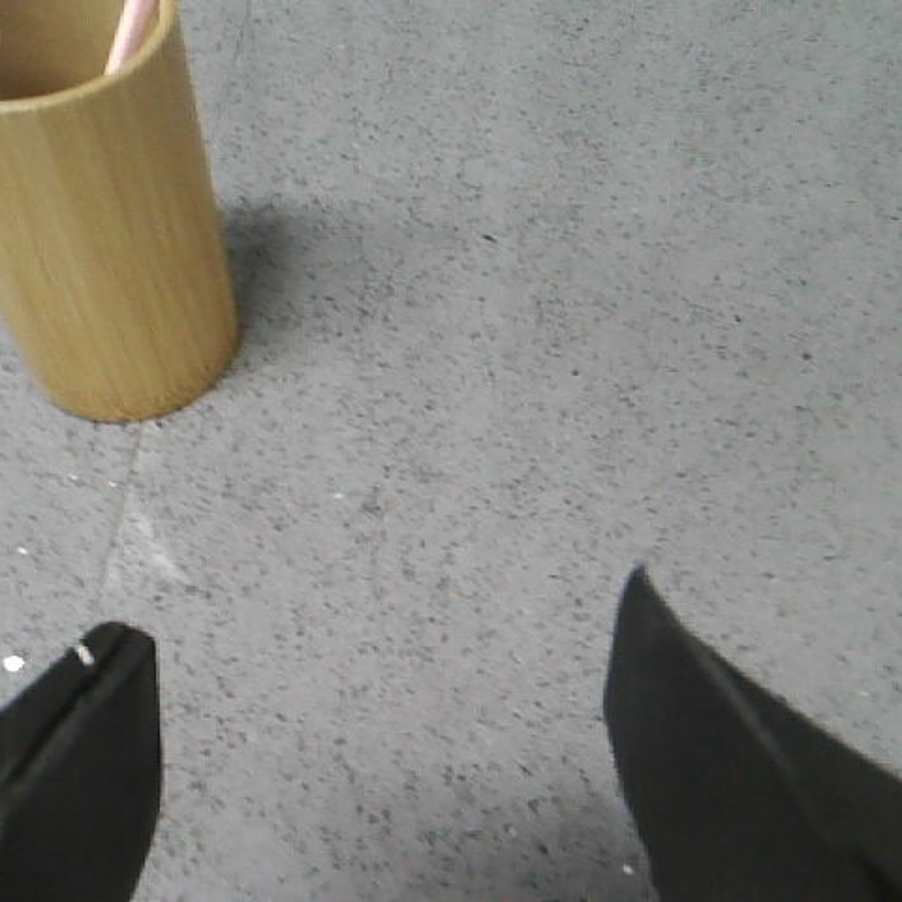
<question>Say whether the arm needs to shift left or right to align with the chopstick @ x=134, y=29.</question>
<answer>My answer: left.</answer>
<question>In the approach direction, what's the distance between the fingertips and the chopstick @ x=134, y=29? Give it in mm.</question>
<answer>180 mm from the fingertips.</answer>
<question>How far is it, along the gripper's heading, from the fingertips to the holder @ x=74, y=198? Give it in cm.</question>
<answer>I'd say 15.5 cm.</answer>
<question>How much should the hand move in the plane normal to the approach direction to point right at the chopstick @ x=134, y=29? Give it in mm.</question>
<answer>The gripper should go 66 mm left and 84 mm up.</answer>
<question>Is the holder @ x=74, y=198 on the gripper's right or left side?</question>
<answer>My answer: left.</answer>
